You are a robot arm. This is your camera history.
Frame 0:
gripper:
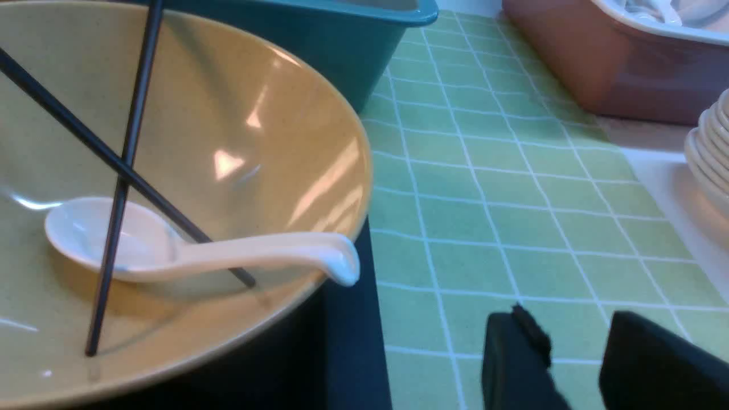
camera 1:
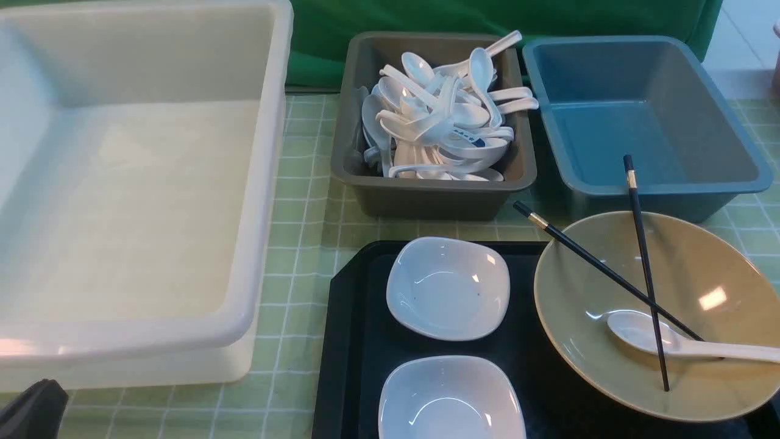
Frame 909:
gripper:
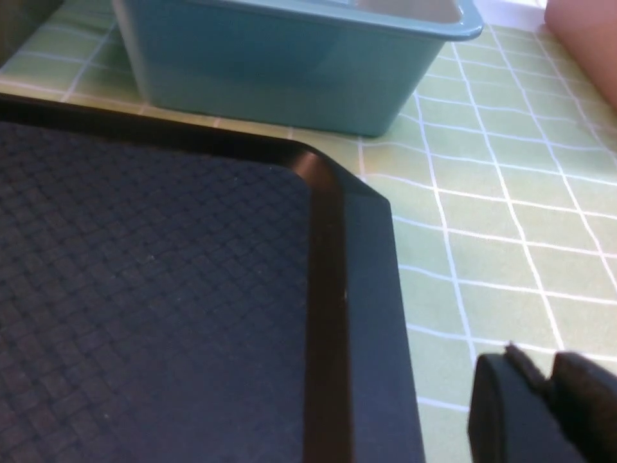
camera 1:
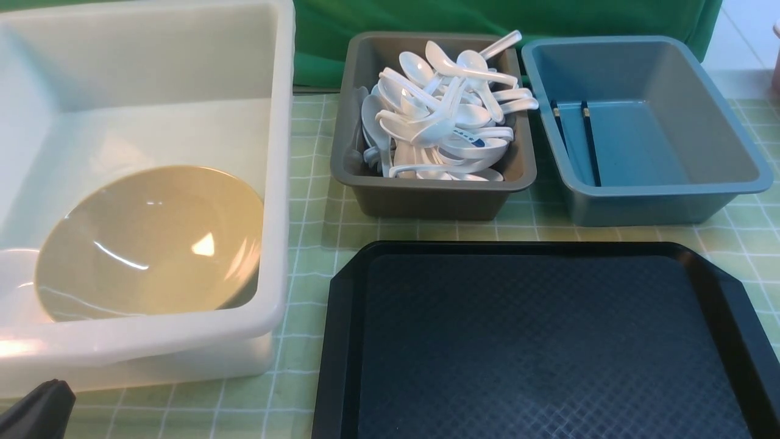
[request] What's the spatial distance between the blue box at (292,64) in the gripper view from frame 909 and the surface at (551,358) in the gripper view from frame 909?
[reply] About 21.2 cm apart.
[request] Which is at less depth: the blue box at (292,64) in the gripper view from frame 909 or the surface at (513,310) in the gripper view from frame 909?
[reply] The surface at (513,310) in the gripper view from frame 909 is closer.
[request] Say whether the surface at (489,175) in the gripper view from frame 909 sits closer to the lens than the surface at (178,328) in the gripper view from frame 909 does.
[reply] Nope.
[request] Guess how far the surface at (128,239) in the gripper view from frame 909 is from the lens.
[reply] Roughly 28.6 cm from the viewpoint.
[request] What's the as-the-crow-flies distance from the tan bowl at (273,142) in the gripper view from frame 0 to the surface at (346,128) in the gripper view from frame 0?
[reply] About 5.1 cm.
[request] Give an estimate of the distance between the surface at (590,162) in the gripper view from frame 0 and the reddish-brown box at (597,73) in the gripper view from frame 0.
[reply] roughly 9.3 cm
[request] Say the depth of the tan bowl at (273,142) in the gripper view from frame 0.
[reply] Somewhere near 26.7 cm.
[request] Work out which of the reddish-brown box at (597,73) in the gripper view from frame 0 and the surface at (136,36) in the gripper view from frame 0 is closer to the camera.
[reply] That's the surface at (136,36) in the gripper view from frame 0.
